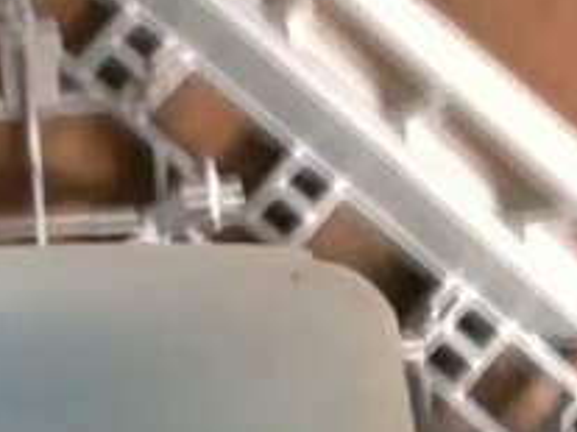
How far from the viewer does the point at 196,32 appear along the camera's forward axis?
0.876 ft

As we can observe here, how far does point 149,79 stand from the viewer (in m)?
0.279

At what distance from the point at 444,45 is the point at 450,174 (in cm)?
4.7

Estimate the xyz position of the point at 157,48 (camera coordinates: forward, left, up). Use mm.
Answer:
(281, 41, 52)

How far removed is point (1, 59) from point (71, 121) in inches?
1.15

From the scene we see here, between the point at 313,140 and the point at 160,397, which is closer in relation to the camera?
the point at 160,397

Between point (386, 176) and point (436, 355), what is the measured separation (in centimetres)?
6.6

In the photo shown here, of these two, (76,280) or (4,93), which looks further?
(4,93)

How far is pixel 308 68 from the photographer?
0.246 meters

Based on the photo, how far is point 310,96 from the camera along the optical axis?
0.830ft

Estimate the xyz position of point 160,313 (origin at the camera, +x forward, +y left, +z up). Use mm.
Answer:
(75, 11, -8)

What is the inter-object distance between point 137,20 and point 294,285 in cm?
21.3

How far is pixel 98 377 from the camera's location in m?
0.070

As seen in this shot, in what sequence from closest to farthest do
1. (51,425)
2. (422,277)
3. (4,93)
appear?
(51,425) → (4,93) → (422,277)

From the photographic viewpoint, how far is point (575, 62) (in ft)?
1.099

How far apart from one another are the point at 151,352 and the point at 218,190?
0.706 feet

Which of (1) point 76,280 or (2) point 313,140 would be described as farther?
(2) point 313,140

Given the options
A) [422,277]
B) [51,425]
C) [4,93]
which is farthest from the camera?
[422,277]

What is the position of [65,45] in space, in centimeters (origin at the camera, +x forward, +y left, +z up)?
(28.0, 7.0, 5.4)

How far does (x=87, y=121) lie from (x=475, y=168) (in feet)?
0.373

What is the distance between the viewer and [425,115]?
23.7 centimetres

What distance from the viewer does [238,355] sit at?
0.250 feet

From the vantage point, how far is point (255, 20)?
0.243 metres
